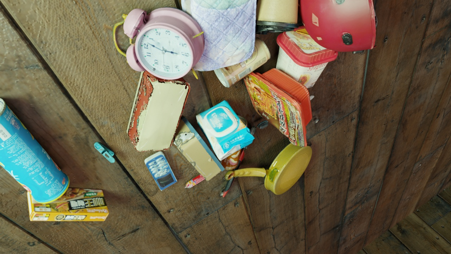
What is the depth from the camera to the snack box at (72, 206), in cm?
68.7
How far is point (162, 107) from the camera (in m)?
0.62
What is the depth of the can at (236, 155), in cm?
84.8
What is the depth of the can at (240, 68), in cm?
69.9
